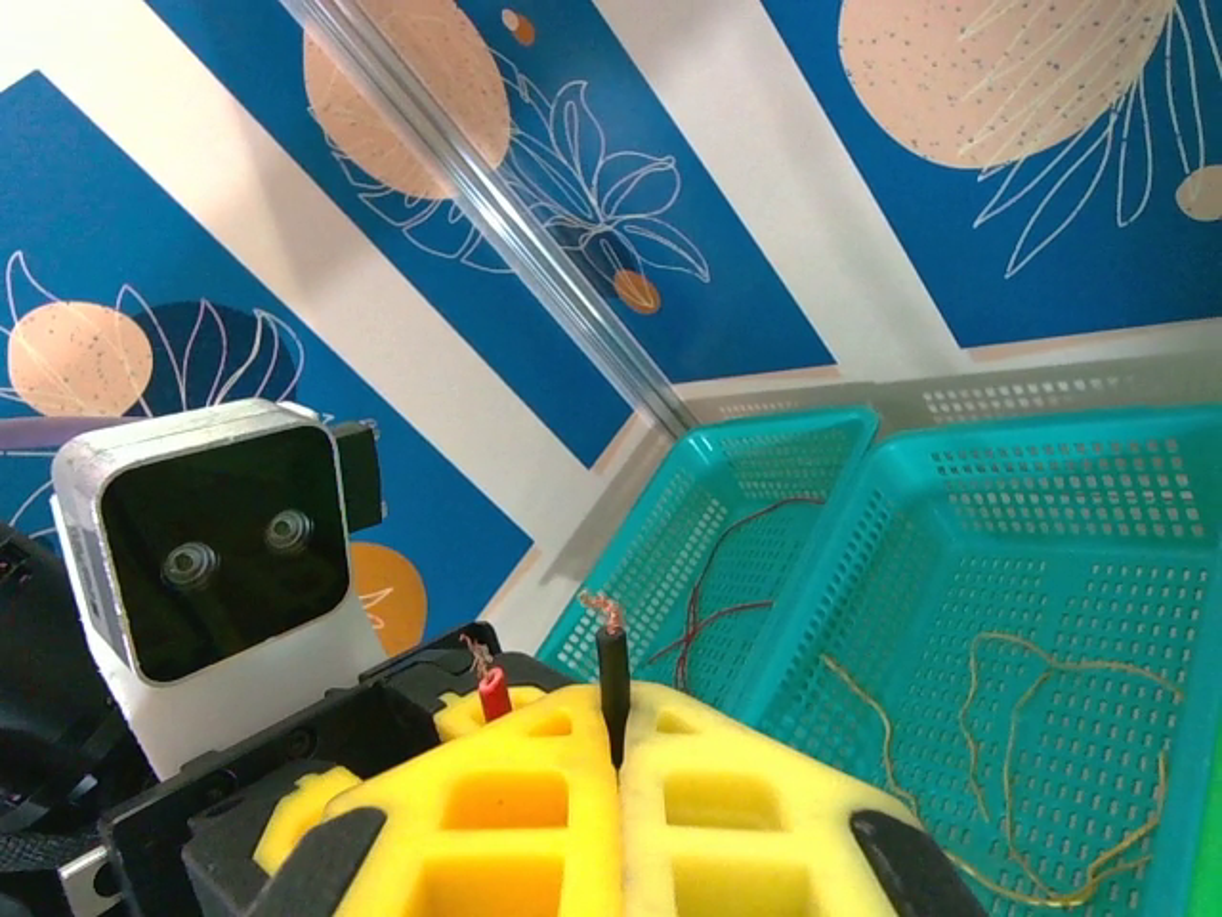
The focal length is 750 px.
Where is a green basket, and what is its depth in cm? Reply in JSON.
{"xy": [1066, 533], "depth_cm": 55.5}
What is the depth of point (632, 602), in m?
0.78
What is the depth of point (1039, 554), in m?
0.57
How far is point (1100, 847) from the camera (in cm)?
41.4
